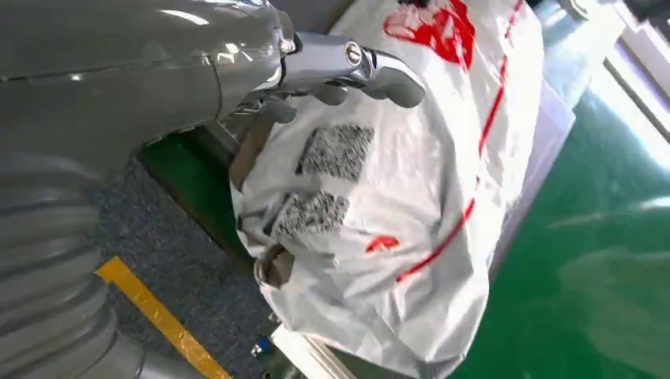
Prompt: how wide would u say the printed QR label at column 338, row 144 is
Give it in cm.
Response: My estimate is 3.5 centimeters.

